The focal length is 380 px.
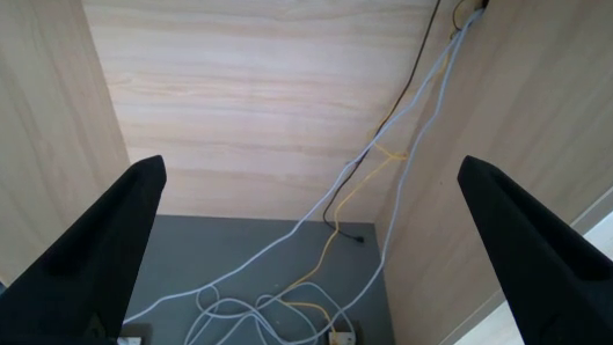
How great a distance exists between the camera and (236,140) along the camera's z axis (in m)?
0.99

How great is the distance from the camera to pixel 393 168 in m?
1.07

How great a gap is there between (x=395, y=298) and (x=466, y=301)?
332mm

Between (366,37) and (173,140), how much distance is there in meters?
0.52

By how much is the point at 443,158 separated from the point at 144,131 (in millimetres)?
691

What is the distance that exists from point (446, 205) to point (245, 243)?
1.903 feet

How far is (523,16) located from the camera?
2.090ft

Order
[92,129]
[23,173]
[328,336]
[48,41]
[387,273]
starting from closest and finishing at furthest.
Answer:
1. [23,173]
2. [48,41]
3. [92,129]
4. [328,336]
5. [387,273]

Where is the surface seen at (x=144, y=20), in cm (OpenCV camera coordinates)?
(-31.3, -29.2, 76.1)

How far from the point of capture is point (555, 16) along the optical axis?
576mm

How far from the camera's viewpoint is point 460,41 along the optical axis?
788 millimetres

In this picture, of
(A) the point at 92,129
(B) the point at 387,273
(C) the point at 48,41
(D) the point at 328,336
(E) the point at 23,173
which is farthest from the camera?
(B) the point at 387,273

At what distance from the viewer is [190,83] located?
86.5cm

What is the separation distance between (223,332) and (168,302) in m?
0.16

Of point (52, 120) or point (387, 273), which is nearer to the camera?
point (52, 120)

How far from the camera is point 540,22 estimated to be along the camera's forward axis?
601 mm

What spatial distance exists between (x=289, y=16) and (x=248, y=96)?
0.664 feet

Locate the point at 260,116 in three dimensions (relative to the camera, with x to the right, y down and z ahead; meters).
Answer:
(-0.110, -0.130, 0.937)

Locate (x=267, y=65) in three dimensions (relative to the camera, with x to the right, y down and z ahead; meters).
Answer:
(-0.084, -0.224, 0.843)

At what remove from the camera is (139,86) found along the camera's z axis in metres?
0.86

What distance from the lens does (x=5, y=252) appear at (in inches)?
21.50

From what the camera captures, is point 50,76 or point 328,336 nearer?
point 50,76

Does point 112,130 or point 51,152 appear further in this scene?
point 112,130
